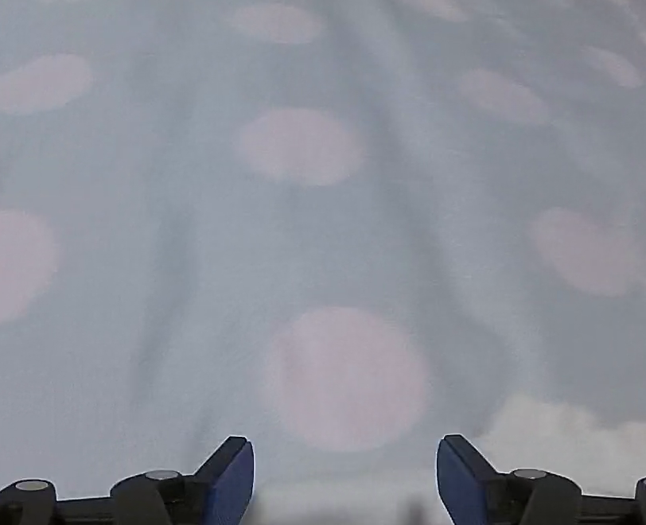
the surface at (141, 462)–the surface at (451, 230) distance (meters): 0.20
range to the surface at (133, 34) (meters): 0.39
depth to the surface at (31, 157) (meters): 0.30
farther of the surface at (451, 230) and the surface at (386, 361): surface at (451, 230)
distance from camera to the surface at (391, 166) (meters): 0.35
